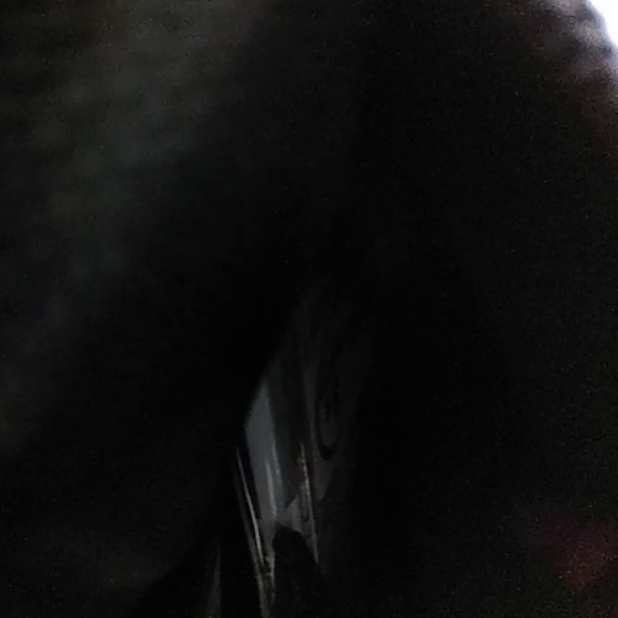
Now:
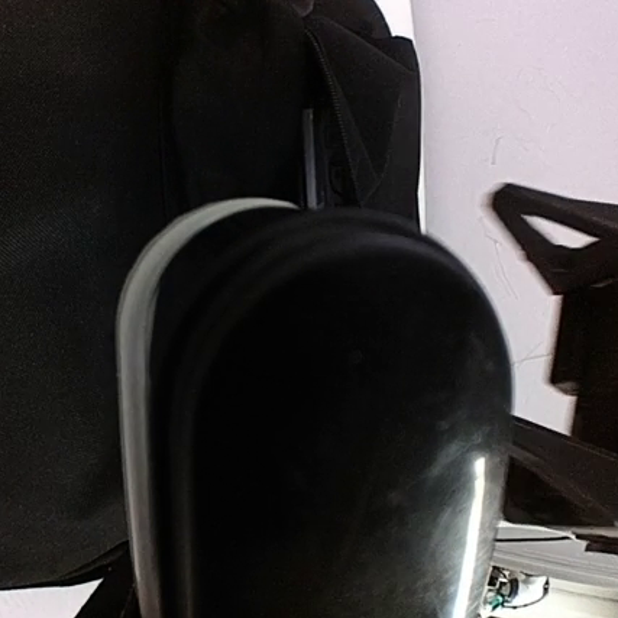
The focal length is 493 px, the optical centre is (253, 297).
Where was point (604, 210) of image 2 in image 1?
moved
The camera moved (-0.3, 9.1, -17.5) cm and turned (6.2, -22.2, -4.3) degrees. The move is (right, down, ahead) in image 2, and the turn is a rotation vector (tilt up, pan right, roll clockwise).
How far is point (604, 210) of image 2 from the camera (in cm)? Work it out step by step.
Match in image 1: it moved, so can't triangulate
Estimated depth ≈ 17.6 cm
